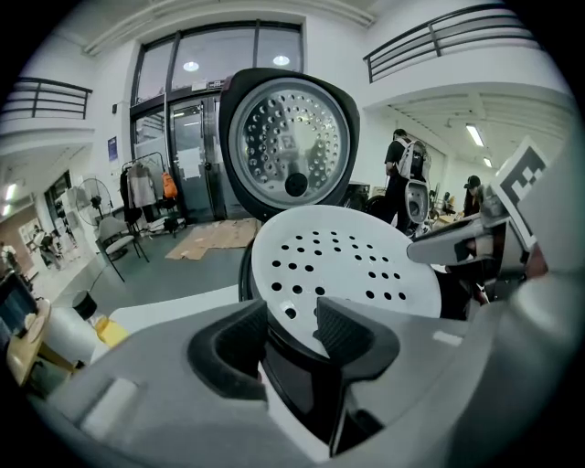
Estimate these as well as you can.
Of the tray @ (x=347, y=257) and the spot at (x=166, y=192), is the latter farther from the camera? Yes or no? Yes
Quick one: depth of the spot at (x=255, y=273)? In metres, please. 0.116 metres
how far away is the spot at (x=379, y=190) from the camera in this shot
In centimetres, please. 281.7 centimetres
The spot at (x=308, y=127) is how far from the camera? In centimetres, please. 20.7 centimetres
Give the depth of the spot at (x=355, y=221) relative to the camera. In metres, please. 0.185 metres
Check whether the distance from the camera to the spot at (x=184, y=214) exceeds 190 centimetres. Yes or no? Yes
